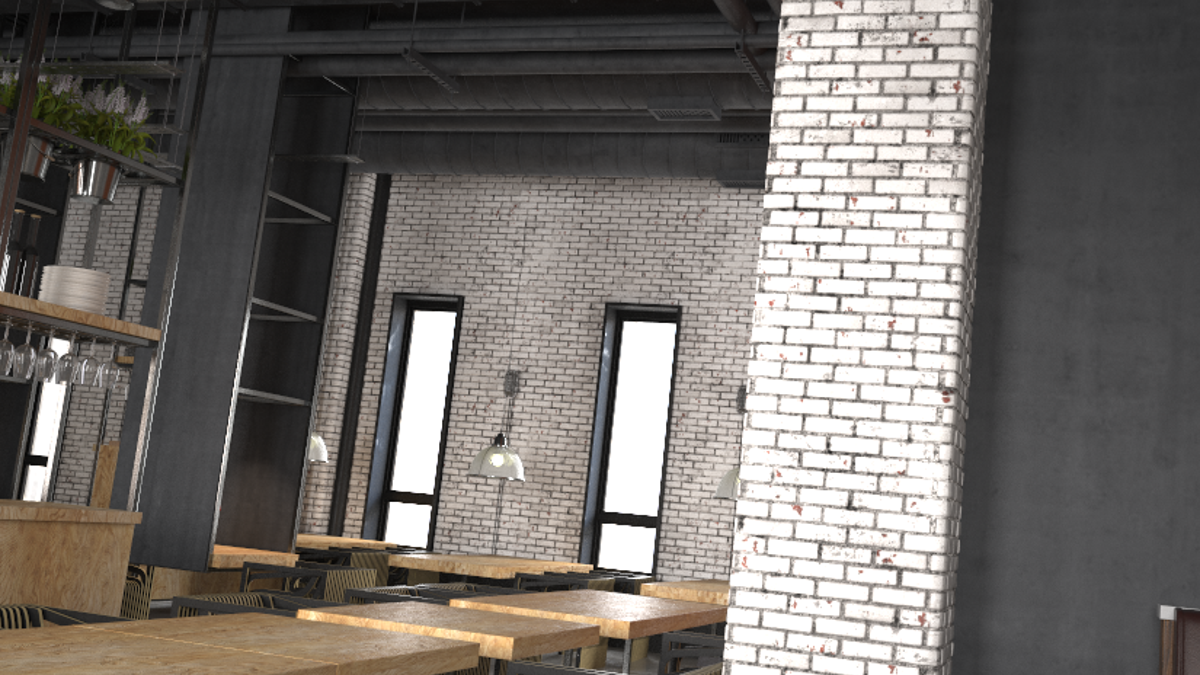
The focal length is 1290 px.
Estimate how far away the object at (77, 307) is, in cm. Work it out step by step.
Edges: (40, 299), (104, 310)
Real size ≈ 34.6 cm
Size in pixels = √((104 - 40)² + (310 - 299)²) = 65 px
Distance from the camera = focal length · real size / size in pixels = 1290 · 34.6 / 65 = 686.7 cm
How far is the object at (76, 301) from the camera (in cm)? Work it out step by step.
Edges: (37, 298), (105, 304)
Real size ≈ 36.5 cm
Size in pixels = √((105 - 37)² + (304 - 298)²) = 68 px
Distance from the camera = focal length · real size / size in pixels = 1290 · 36.5 / 68 = 692.4 cm
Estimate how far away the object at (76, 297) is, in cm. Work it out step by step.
Edges: (38, 296), (106, 301)
Real size ≈ 36.8 cm
Size in pixels = √((106 - 38)² + (301 - 296)²) = 68 px
Distance from the camera = focal length · real size / size in pixels = 1290 · 36.8 / 68 = 698.1 cm
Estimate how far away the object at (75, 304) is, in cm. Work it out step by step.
Edges: (38, 298), (105, 306)
Real size ≈ 36.3 cm
Size in pixels = √((105 - 38)² + (306 - 298)²) = 67 px
Distance from the camera = focal length · real size / size in pixels = 1290 · 36.3 / 67 = 698.9 cm
